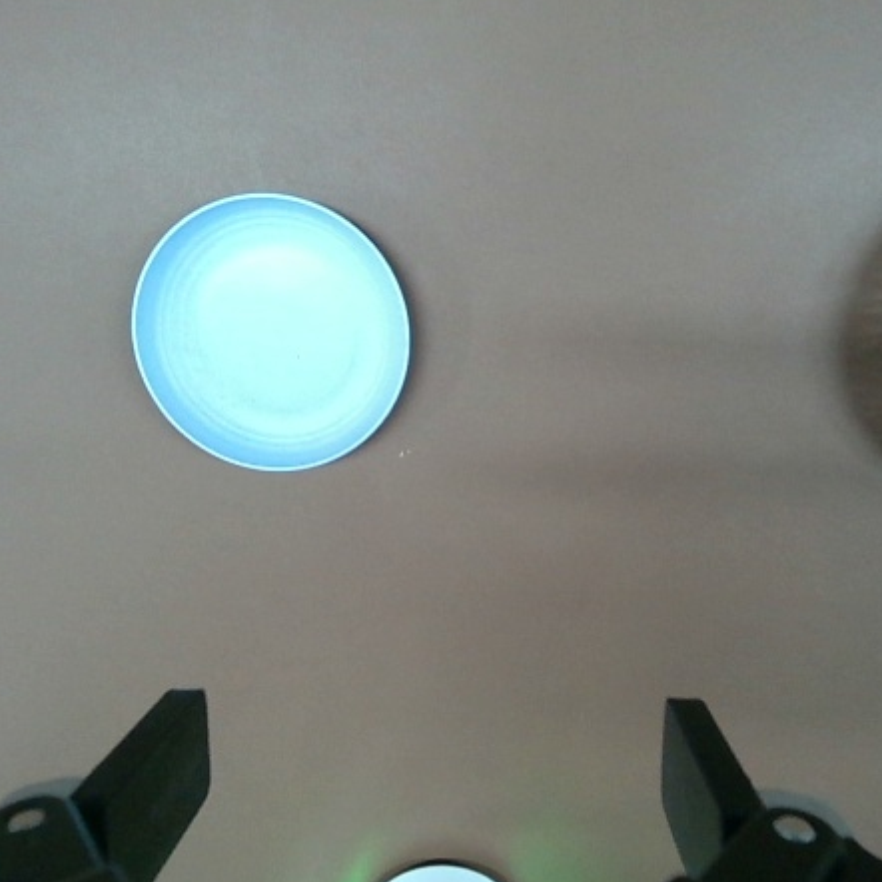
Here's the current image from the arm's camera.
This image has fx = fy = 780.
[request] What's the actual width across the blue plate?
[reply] ~197 millimetres.
